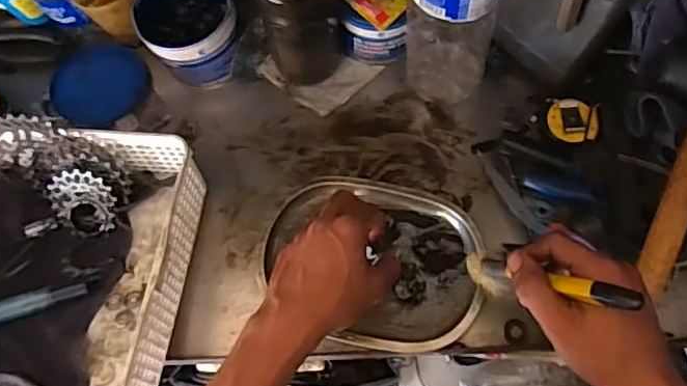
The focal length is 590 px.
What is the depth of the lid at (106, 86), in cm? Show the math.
Opposite edges: (49, 85), (151, 85)
Real size ≈ 11.6 cm
Size in pixels = 151 - 49 = 102 px
Depth = focal length * real size / size in pixels = 590 * 11.6 / 102 = 67.1 cm
